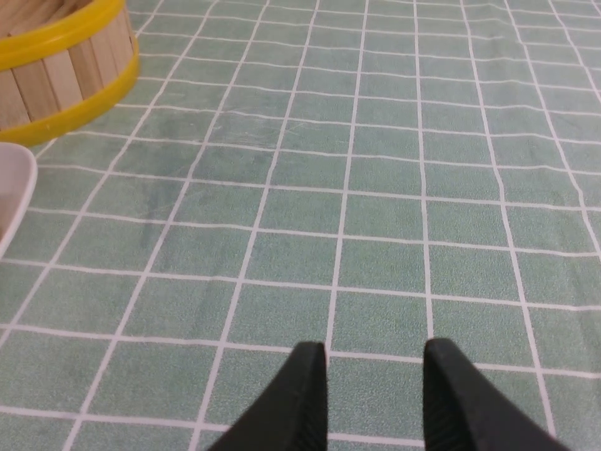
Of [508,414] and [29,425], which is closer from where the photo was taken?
[508,414]

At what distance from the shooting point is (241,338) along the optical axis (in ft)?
0.800

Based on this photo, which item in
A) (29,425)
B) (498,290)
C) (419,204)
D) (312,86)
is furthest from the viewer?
(312,86)

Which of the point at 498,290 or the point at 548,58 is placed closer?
the point at 498,290

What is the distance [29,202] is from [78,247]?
0.050 metres

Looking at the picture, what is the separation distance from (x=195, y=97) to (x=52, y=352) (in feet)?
0.693

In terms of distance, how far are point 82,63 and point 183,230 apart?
0.453 feet

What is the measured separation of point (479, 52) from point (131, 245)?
1.025ft

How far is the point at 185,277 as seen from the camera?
0.891 feet

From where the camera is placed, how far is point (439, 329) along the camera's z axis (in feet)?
0.800

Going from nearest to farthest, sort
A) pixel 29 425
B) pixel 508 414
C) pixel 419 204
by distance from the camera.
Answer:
pixel 508 414, pixel 29 425, pixel 419 204

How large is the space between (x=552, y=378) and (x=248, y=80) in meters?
0.289

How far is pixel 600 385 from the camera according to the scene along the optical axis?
222mm

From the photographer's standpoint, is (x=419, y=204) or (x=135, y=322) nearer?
(x=135, y=322)

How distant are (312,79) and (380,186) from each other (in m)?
0.132

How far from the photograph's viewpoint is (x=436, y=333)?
0.243m

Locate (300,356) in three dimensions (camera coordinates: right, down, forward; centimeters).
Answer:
(0.0, 2.5, 10.7)

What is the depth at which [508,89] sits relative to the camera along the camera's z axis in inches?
15.81

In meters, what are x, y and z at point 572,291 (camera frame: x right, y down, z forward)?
(0.127, 0.031, 0.259)

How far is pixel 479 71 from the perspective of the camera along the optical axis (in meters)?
0.423

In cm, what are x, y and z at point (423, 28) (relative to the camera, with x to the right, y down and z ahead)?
(10.5, -16.8, 48.1)

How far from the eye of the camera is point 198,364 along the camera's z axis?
235mm

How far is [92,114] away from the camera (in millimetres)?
375
